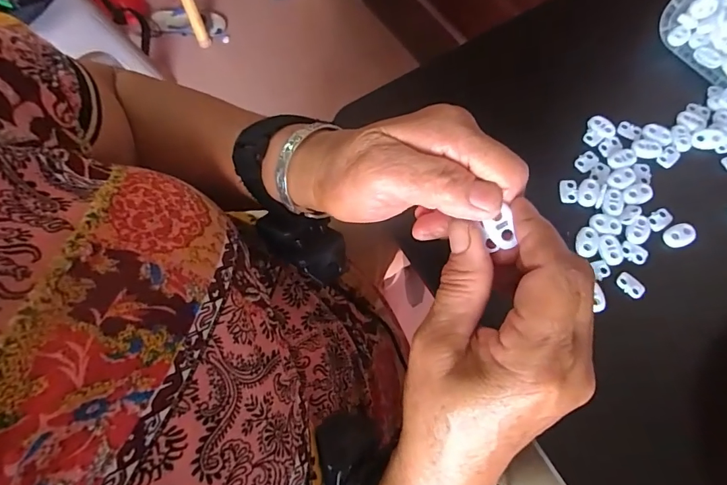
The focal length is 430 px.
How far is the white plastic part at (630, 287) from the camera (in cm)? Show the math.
Edge pixels: (618, 276), (643, 296)
Actual span ≈ 2.2 cm
Span in pixels = √((643 − 618)² + (296 − 276)²) = 32 px
Depth = focal length × actual span ÷ span in pixels = 430 × 2.2 ÷ 32 = 29.6 cm
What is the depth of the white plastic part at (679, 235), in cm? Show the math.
Edge pixels: (662, 236), (696, 236)
Actual span ≈ 2.5 cm
Span in pixels = 696 − 662 = 34 px
Depth = focal length × actual span ÷ span in pixels = 430 × 2.5 ÷ 34 = 31.6 cm
